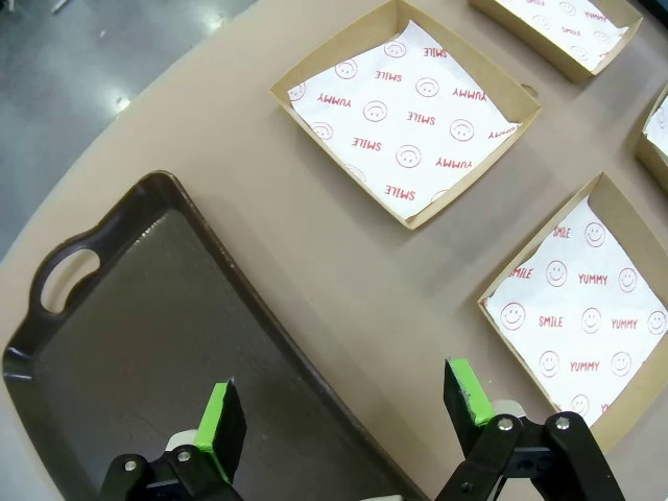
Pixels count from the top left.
Q: Which of the two, pixel (251, 406) or the cut-out handle at (49, 285), is further from the camera? Answer in a sentence.
A: Of pixel (251, 406) and the cut-out handle at (49, 285), the more remote from the camera is the cut-out handle at (49, 285).
Q: dist pixel (590, 109) to the cut-out handle at (49, 285) in cm? Answer in a sentence.
A: The cut-out handle at (49, 285) lies at a distance from pixel (590, 109) of about 49.8 centimeters.
Q: Pixel (20, 293) — depth in cm? Answer in a sentence.
A: The estimated depth of pixel (20, 293) from the camera is 29.7 centimeters.
Q: I want to know how far pixel (248, 238) is from the camera. In cm, please. Answer in a sentence.
A: Seen from the camera, pixel (248, 238) lies at a depth of 26.4 centimeters.
Q: What's the distance from my viewpoint to pixel (484, 232) in cm? Answer in a sentence.
A: The distance between the camera and pixel (484, 232) comes out to 24.1 centimeters.
